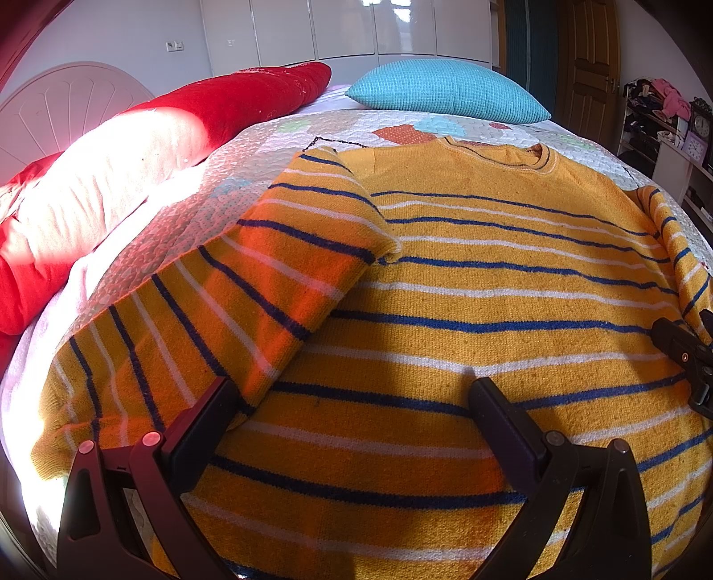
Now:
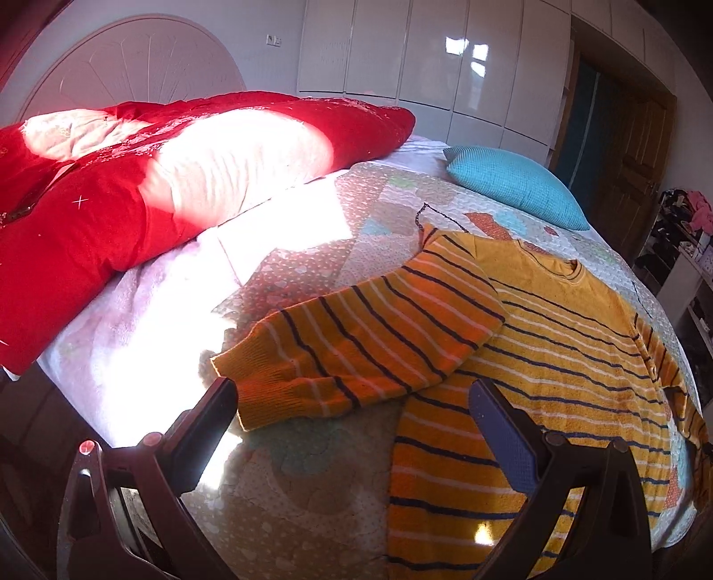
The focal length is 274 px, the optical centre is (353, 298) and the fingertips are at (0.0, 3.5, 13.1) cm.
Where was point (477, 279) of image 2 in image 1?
[340, 196]
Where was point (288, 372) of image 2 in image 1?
[64, 416]
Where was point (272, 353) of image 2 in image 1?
[61, 394]
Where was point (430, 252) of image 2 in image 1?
[274, 186]
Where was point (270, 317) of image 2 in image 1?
[58, 352]
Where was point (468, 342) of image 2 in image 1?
[294, 320]
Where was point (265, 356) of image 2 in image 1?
[55, 400]
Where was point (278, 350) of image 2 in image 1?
[67, 388]
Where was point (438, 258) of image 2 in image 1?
[282, 189]
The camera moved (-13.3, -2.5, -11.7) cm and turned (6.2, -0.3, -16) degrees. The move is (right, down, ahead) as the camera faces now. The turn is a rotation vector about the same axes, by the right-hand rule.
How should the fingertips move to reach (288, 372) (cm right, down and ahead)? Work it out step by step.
Same point in image 1: (64, 416)
Lens distortion: too large to triangulate
Depth by eye ≈ 18.9 cm
Right of the camera ≈ -4.7 cm
Down from the camera ≈ 5.3 cm
Offset = (right, down, depth) − fingertips = (-4.7, 5.3, 18.9) − (0.0, 3.5, 13.1) = (-4.7, 1.8, 5.8) cm
Between the fingers? no
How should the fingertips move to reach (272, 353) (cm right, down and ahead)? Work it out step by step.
Same point in image 1: (61, 394)
Lens distortion: too large to triangulate
Depth by eye ≈ 20.1 cm
Right of the camera ≈ -6.2 cm
Down from the camera ≈ 4.2 cm
Offset = (right, down, depth) − fingertips = (-6.2, 4.2, 20.1) − (0.0, 3.5, 13.1) = (-6.2, 0.7, 7.0) cm
Between the fingers? no
